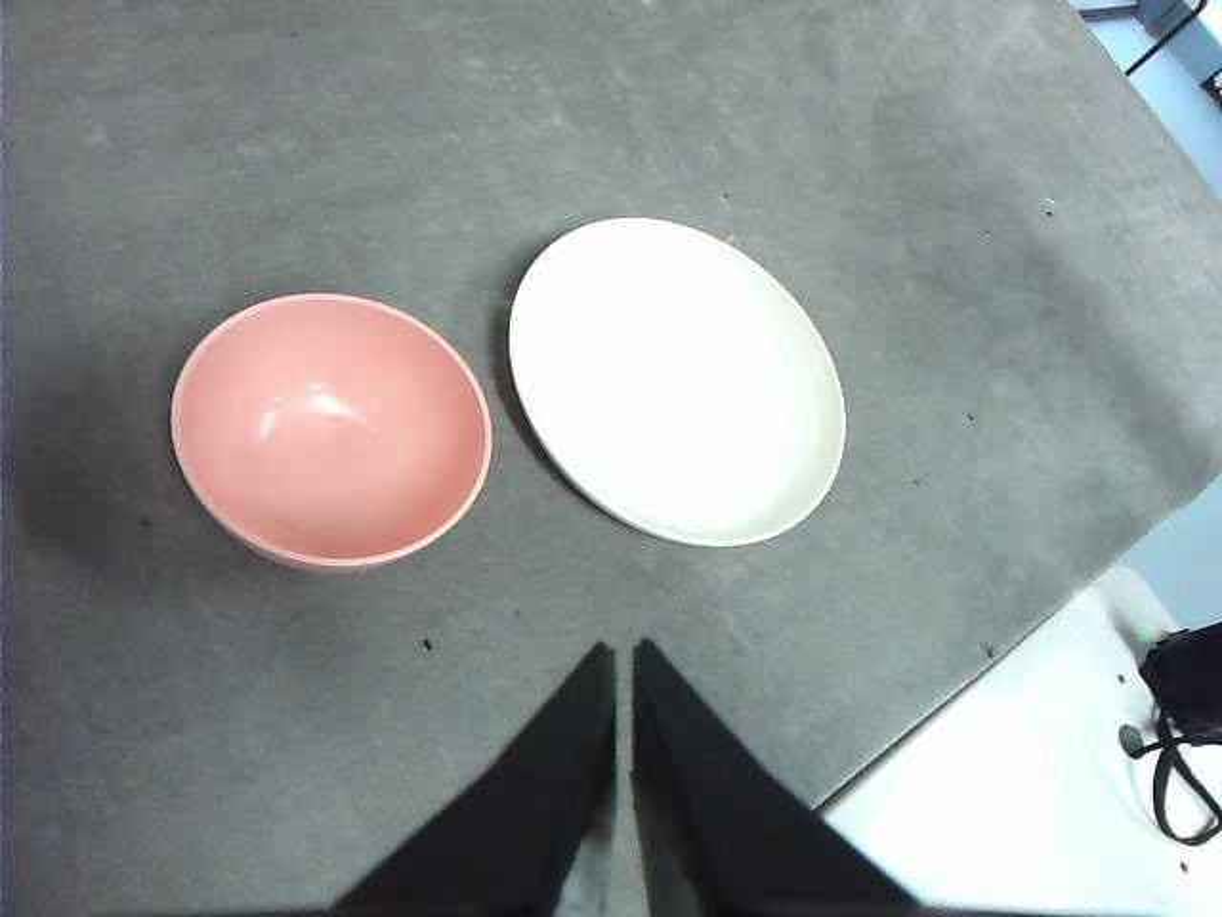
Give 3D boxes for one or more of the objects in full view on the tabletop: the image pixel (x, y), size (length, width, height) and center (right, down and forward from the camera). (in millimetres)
pink bowl: [321, 430], [119, 116, 46], [-118, -7, 379] mm
white plate: [661, 367], [195, 190, 20], [39, -45, 484] mm

